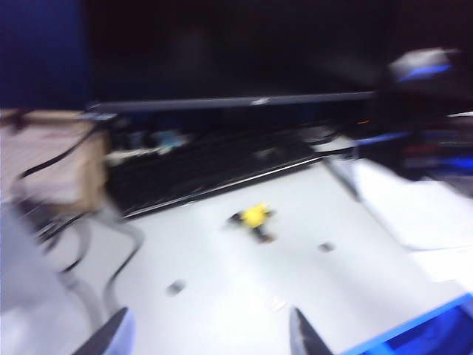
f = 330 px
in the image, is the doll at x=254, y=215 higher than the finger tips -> yes
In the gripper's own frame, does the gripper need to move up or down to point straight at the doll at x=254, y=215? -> down
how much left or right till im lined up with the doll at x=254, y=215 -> 2.5cm right
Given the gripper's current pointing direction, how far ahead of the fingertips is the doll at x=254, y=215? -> 38.2cm
